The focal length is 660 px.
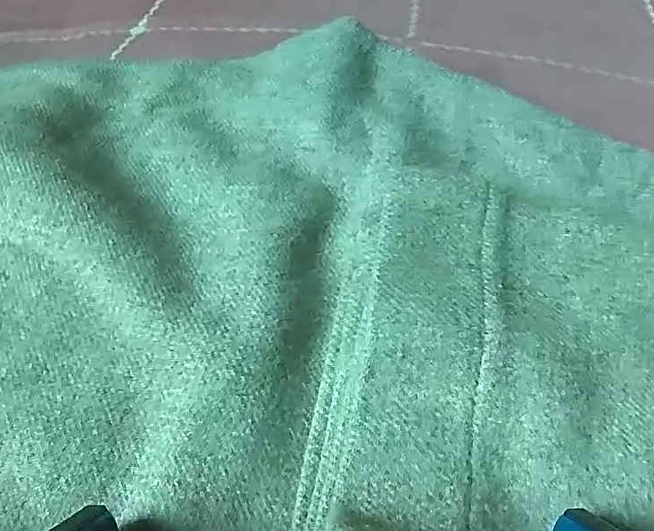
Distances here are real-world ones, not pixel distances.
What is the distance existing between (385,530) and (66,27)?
0.343m

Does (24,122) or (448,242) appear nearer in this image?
(448,242)

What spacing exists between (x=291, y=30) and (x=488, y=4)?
0.386 ft

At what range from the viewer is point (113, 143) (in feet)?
0.809

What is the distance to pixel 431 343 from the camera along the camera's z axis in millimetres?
173

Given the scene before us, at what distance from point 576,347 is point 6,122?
21.3 centimetres

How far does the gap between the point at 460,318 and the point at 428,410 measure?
28 mm

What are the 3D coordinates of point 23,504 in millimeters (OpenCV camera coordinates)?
(-76, 57, 147)

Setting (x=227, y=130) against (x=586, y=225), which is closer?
(x=586, y=225)

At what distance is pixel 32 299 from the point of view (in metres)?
0.192

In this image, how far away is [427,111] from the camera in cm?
25.2

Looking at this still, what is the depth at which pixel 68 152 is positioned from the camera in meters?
0.233

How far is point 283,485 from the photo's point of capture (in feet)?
0.503

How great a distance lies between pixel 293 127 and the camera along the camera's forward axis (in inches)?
9.75

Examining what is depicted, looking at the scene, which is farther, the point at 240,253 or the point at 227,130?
the point at 227,130

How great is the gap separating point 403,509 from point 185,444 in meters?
0.056

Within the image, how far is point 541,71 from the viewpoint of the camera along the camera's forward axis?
1.022ft

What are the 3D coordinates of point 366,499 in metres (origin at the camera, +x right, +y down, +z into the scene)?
(0.009, 0.052, 0.145)

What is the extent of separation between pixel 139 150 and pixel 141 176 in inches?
0.66

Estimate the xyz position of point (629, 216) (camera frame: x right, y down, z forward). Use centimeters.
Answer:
(10.0, -1.9, 20.9)

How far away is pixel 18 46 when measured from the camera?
35.3 cm
